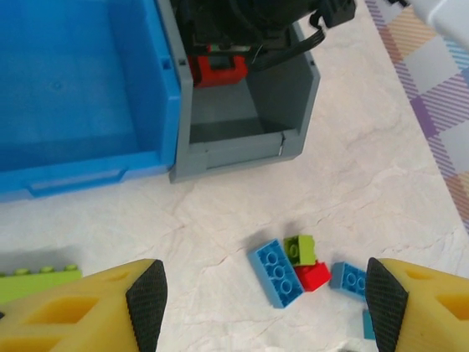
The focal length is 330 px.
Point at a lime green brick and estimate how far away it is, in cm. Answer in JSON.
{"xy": [298, 246], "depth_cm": 35.6}
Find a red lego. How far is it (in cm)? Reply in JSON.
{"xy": [315, 276], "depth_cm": 35.1}
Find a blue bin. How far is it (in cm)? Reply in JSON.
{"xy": [90, 94], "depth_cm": 33.3}
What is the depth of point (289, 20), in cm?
23.5
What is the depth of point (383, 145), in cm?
53.7
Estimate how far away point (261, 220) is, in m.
0.380
